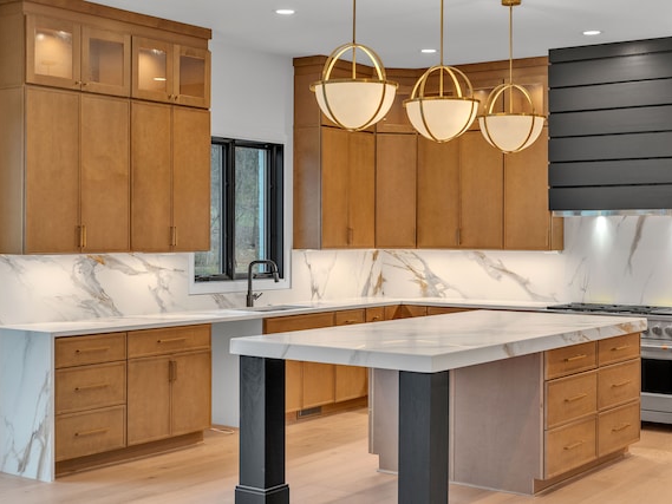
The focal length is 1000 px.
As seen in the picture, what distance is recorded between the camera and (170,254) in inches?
263

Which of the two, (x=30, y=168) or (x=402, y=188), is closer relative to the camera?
(x=30, y=168)

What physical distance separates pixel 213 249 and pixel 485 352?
10.7 ft

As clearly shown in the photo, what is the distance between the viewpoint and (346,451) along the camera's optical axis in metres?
6.12

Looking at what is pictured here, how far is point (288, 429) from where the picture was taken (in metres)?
6.84

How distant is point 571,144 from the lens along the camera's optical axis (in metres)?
7.21

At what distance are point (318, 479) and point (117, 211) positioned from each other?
1.98 metres

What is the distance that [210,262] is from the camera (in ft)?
23.3

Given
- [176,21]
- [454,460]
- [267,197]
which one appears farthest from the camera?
[267,197]

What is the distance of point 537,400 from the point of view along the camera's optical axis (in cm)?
501

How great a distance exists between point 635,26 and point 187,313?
11.4 feet

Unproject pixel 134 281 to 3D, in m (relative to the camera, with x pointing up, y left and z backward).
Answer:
(-0.19, 1.30, -6.41)

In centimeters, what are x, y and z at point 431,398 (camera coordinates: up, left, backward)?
(-59, -38, -400)

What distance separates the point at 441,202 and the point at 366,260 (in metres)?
0.87

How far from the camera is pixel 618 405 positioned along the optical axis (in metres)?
5.76

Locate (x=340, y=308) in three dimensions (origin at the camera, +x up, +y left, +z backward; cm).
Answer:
(-42, -3, -733)

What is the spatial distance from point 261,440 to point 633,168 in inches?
147

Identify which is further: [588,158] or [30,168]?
[588,158]

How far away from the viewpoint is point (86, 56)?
575 cm

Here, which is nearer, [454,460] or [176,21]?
[454,460]

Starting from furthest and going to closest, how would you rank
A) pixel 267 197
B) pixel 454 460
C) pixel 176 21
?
pixel 267 197
pixel 176 21
pixel 454 460

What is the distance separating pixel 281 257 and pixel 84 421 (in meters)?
2.47

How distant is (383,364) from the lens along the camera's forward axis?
411 centimetres
